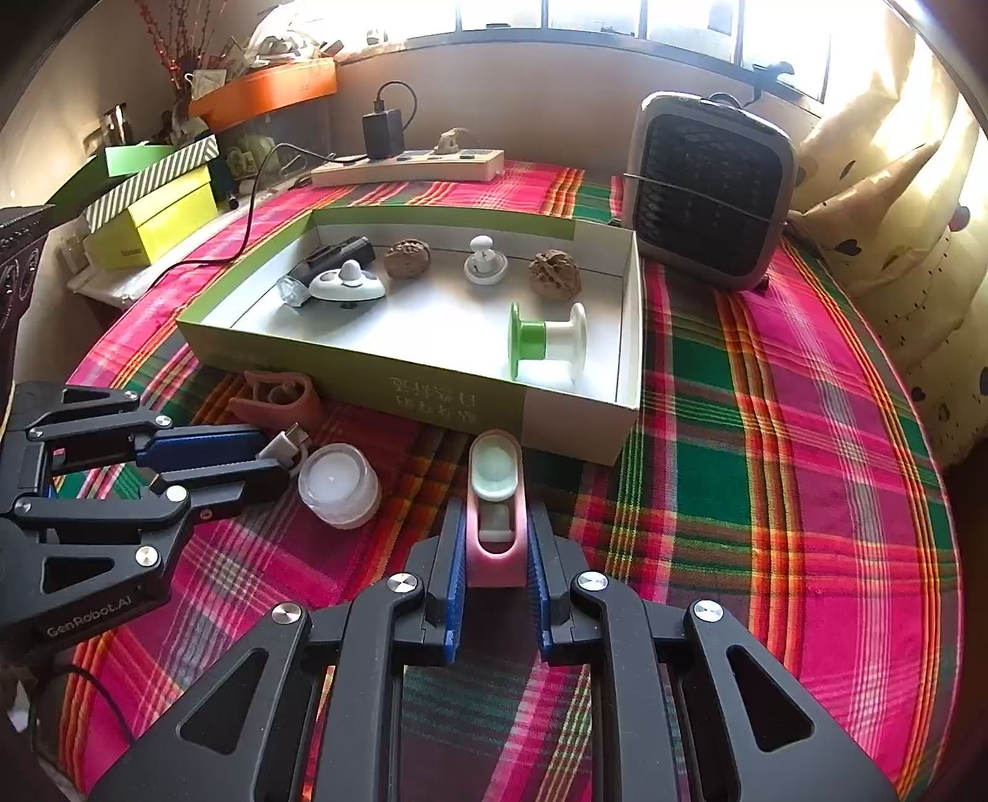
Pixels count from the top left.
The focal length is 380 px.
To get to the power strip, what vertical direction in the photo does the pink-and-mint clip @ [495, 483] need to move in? up
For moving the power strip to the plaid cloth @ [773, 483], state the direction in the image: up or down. down
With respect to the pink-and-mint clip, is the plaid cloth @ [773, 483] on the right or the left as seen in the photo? right
